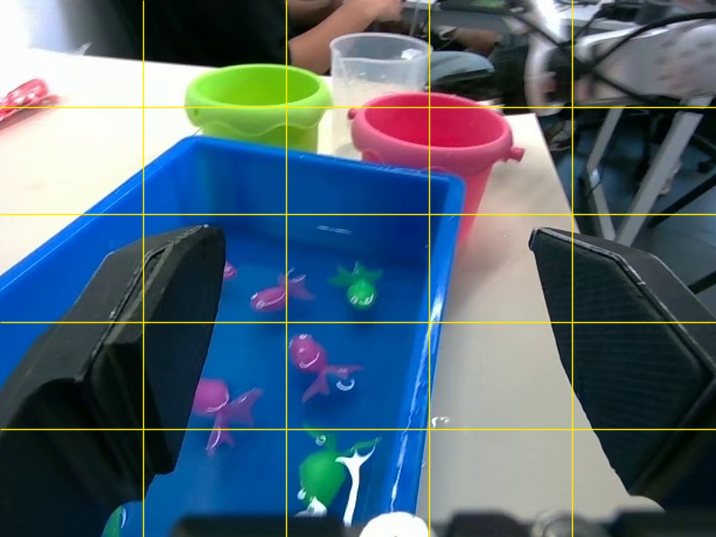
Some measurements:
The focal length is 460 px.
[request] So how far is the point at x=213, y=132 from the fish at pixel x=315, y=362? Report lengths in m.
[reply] About 0.199 m
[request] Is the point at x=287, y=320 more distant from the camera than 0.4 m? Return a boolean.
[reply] False
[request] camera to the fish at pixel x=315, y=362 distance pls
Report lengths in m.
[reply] About 0.237 m
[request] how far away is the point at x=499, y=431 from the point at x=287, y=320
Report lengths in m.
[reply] About 0.129 m
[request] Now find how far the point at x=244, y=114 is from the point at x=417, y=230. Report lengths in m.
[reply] About 0.149 m
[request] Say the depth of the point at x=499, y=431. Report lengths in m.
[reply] About 0.227 m
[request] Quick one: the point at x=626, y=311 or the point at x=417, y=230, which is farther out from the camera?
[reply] The point at x=417, y=230
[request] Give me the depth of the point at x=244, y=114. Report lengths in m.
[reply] About 0.324 m
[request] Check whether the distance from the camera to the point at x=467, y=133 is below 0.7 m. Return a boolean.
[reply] True
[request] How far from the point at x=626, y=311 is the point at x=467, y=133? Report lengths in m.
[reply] About 0.307 m
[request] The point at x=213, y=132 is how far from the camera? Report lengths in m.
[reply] About 0.337 m
